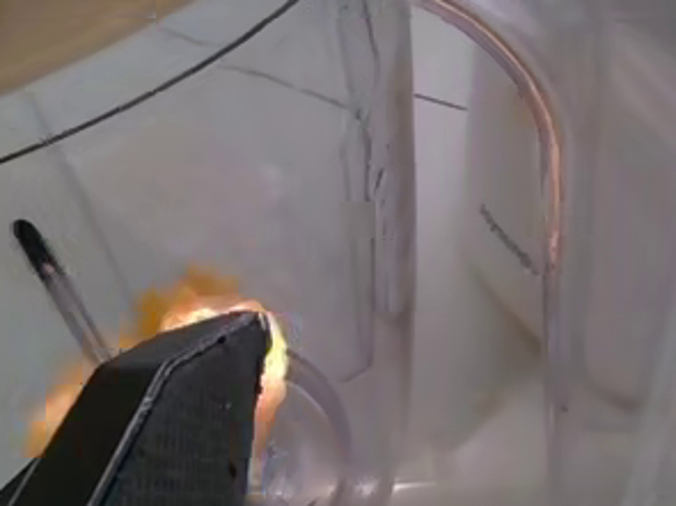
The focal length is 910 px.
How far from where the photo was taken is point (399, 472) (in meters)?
0.23

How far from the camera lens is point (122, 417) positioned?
0.239 ft

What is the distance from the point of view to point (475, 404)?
233 mm

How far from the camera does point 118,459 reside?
0.07 meters

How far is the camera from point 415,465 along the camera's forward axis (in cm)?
22.5

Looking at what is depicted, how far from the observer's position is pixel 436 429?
0.756ft

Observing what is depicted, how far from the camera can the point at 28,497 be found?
66 millimetres

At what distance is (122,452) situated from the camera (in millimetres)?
69
